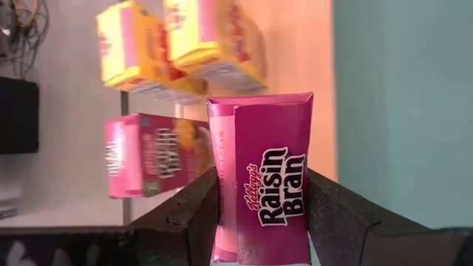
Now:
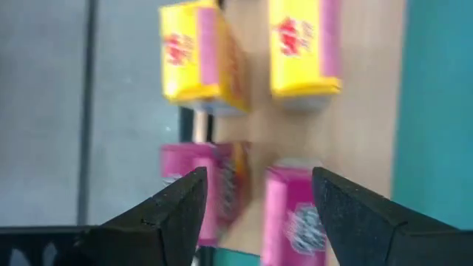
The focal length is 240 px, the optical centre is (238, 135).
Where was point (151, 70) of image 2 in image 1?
hidden
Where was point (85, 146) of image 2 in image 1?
hidden
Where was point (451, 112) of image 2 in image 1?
[402, 70]
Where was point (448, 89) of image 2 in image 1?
[396, 47]
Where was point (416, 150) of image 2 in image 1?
[372, 113]
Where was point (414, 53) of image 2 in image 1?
[358, 19]
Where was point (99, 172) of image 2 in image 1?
hidden
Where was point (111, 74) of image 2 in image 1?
[142, 96]
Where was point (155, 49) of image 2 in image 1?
hidden
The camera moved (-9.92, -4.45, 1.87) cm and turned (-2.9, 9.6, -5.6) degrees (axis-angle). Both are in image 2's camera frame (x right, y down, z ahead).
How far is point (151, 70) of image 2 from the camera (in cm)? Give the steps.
In image 1: hidden, so can't triangulate
Depth ≈ 131.9 cm
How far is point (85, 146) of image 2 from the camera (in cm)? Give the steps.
In image 1: hidden, so can't triangulate
Depth ≈ 143.0 cm
